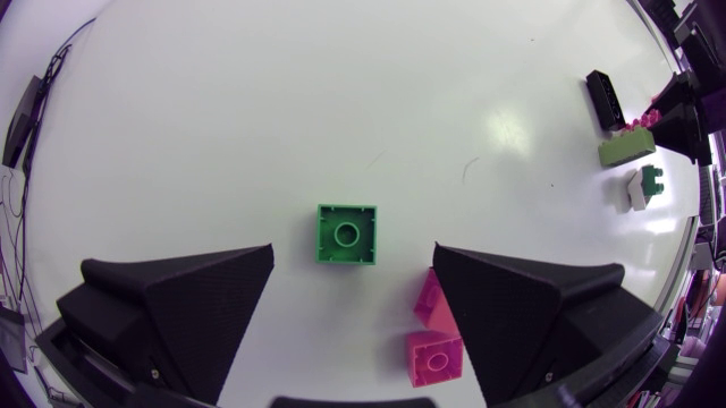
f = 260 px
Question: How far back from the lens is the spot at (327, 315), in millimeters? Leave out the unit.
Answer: 146

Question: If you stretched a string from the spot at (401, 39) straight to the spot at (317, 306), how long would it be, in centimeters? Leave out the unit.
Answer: 20.6

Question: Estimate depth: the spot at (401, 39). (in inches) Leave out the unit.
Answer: 7.2

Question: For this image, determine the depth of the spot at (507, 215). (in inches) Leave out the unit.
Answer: 6.1

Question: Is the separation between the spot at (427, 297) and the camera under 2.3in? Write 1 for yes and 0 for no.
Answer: 0

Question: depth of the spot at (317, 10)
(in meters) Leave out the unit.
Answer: 0.190

